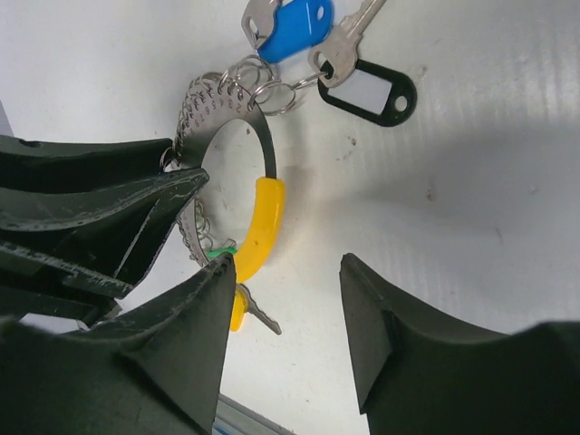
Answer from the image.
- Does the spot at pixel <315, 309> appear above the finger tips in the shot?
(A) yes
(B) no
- B
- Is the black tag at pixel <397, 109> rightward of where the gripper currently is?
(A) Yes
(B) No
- A
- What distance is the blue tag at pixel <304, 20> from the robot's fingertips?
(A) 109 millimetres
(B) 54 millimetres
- A
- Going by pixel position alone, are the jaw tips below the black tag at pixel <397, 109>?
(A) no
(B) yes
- B
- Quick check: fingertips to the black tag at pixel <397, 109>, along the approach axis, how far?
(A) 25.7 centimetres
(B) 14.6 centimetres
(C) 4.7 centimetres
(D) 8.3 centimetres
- C
